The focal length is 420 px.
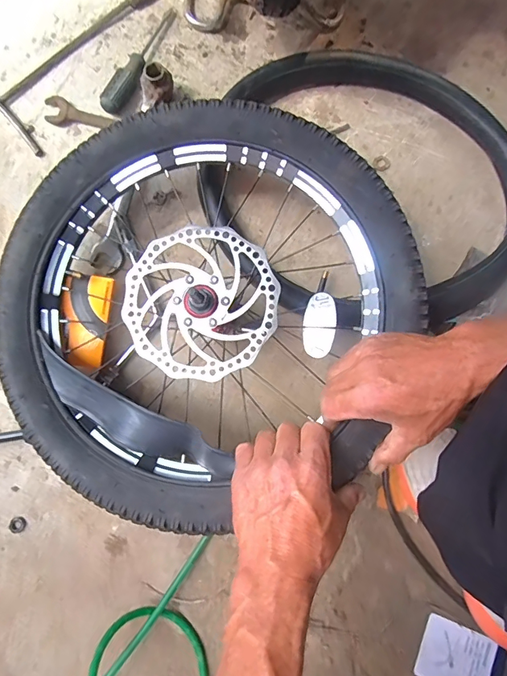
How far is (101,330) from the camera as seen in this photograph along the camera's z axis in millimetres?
484

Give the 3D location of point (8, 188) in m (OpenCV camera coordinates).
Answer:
(-0.331, -0.202, 0.566)

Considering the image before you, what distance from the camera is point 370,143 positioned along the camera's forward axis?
0.612m

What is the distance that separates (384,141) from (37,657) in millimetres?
788

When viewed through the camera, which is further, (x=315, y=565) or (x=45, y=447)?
(x=45, y=447)

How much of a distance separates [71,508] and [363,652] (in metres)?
0.386

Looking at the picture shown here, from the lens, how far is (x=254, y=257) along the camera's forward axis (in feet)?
1.359

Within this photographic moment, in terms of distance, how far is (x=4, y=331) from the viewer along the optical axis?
0.433 metres

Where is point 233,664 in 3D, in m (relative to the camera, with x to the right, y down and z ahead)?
(-0.013, 0.210, 0.274)

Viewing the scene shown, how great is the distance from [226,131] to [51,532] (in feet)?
1.655

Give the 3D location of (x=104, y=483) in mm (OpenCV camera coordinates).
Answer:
(-146, 142, 413)

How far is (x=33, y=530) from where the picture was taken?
0.505m

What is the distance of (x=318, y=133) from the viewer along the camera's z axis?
448 millimetres

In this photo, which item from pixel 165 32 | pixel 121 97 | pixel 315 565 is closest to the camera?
pixel 315 565

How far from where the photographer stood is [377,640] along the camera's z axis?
1.639ft

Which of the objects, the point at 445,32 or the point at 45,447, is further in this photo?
the point at 445,32

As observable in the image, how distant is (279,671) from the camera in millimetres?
262

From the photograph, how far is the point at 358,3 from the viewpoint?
66.2cm

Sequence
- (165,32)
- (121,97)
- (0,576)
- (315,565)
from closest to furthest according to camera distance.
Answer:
(315,565)
(0,576)
(121,97)
(165,32)

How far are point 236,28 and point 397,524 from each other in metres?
0.740

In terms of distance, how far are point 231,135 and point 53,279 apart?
0.250 m

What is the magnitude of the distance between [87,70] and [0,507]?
1.943 ft

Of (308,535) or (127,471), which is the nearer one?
(308,535)
